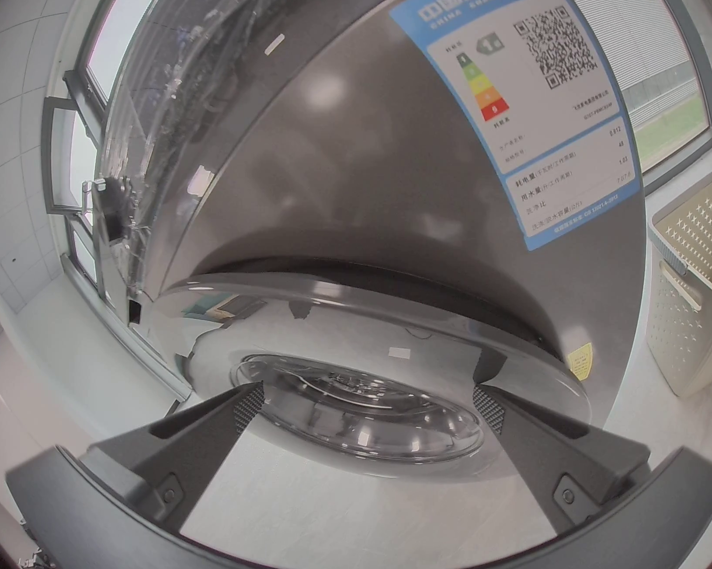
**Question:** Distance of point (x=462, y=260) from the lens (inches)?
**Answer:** Its depth is about 3.6 in.

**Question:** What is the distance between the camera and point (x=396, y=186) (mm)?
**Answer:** Depth: 79 mm.

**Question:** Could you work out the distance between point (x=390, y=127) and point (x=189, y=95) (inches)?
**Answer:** Estimated: 3.5 in.

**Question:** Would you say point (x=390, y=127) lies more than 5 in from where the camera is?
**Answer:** no

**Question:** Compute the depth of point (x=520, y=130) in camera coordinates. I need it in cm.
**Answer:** Looks like 5.6 cm.

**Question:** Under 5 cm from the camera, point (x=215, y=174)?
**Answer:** no

